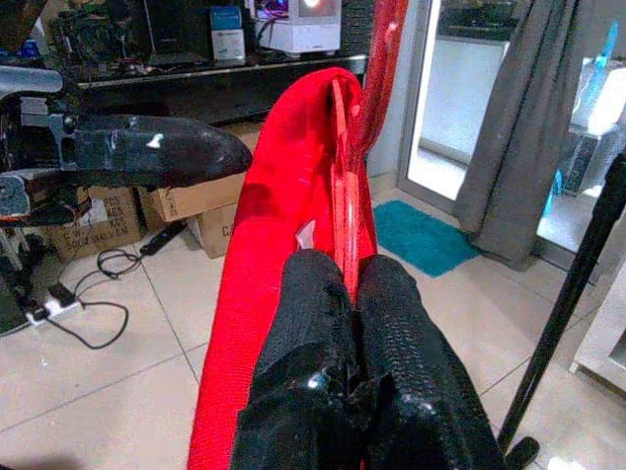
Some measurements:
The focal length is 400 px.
How far does the camera sit from the spot at (511, 118)?

118 cm

Is the spot at (549, 123) in excess of 150 cm from the lens? Reply YES or NO.

NO

Compute the norm of the vector from the spot at (287, 20) to the spot at (171, 76).

42 cm

hey which is further back, the spot at (240, 433) or the spot at (94, 58)

The spot at (94, 58)

